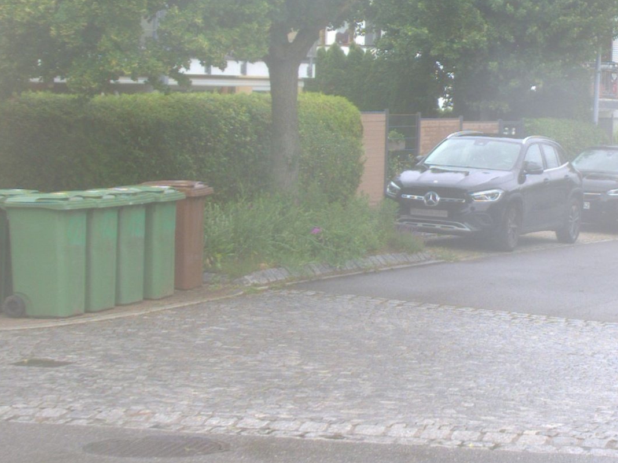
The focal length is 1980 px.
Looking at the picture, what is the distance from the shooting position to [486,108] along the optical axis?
42.0m

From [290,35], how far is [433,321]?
506 cm

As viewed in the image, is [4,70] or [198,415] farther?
[4,70]

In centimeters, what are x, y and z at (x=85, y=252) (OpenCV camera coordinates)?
(-193, 18, 1721)

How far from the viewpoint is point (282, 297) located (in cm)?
1944

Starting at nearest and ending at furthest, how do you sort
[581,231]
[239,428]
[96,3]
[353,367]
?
[239,428] → [353,367] → [96,3] → [581,231]

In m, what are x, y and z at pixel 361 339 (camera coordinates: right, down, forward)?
(0.45, 0.91, 16.87)

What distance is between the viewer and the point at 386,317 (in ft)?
60.2

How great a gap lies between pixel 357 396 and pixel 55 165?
1134cm

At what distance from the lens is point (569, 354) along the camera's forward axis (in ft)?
53.4

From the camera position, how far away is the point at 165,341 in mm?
15881

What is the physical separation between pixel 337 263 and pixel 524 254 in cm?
588

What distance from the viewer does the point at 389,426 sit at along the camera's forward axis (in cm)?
1140

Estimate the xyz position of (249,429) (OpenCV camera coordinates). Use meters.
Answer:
(-0.34, 1.14, 11.53)

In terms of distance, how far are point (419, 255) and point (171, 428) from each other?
42.3ft

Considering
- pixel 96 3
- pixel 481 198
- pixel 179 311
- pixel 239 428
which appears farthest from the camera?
pixel 481 198

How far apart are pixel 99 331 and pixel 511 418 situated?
5.54 metres

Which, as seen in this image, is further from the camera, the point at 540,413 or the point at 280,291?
the point at 280,291

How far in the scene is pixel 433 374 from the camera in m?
14.4

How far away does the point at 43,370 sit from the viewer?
14.2 meters

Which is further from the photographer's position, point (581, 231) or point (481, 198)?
point (581, 231)

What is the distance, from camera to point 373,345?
1622 cm

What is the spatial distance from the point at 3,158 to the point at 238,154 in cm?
485
